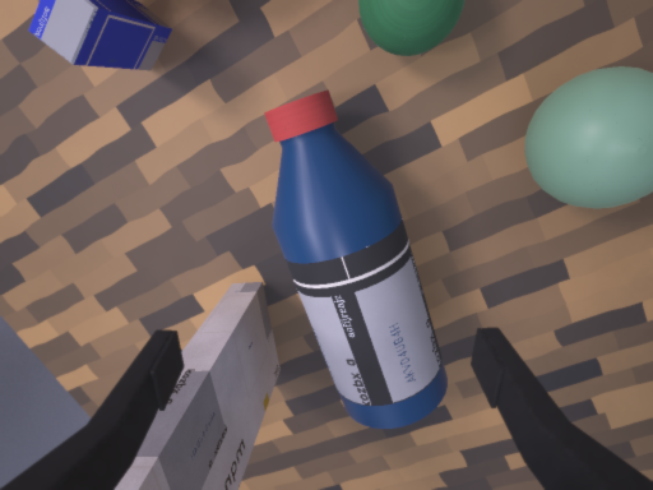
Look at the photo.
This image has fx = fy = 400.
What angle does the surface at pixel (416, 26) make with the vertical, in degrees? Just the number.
54
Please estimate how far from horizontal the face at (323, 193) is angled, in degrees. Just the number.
29
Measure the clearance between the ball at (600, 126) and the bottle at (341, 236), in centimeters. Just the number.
5.9
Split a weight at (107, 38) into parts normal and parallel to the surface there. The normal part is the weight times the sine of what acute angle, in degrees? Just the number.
0
